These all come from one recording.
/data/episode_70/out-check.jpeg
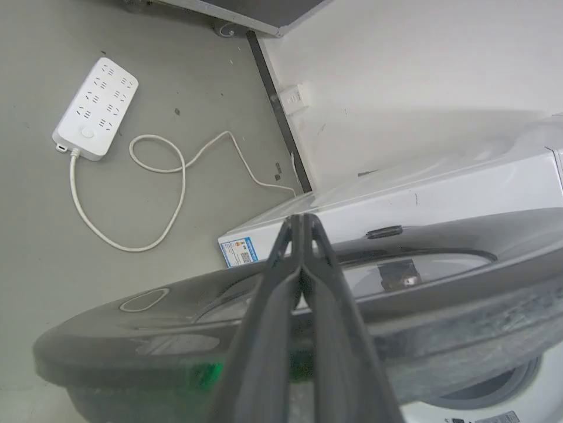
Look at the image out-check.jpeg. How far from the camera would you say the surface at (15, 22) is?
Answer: 569 mm
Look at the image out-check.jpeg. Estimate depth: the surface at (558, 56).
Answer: 695 mm
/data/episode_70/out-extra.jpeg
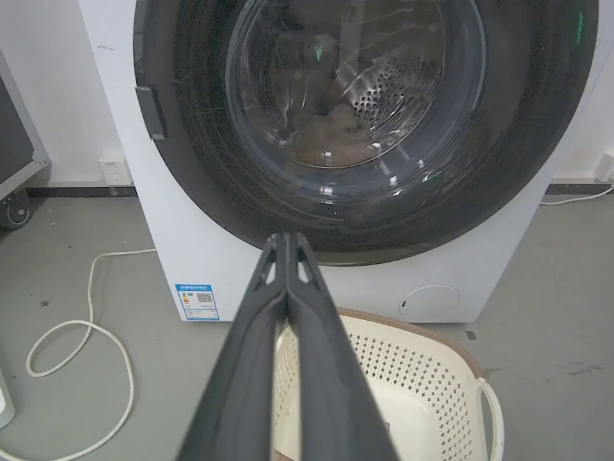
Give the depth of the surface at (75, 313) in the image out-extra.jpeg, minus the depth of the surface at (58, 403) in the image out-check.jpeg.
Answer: 211 mm
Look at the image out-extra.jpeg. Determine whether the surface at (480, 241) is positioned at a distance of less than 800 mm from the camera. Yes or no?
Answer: yes
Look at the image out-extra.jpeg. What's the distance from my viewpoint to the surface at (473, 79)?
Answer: 380 mm
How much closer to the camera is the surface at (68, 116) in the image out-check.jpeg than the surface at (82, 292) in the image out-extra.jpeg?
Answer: 171 mm
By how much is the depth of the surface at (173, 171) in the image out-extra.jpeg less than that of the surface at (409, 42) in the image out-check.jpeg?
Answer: 491 mm
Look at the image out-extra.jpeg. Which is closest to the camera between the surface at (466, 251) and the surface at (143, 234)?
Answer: the surface at (466, 251)
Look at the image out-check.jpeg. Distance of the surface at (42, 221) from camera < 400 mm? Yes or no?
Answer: no
